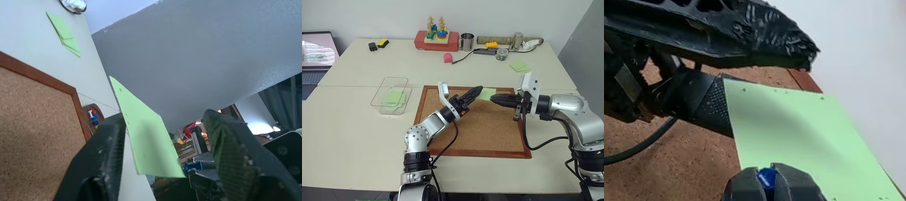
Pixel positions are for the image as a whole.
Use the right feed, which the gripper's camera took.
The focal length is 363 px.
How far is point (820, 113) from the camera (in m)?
0.176
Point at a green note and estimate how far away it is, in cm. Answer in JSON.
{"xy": [809, 150], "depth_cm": 14.5}
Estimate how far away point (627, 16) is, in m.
0.132
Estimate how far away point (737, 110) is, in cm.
16.2
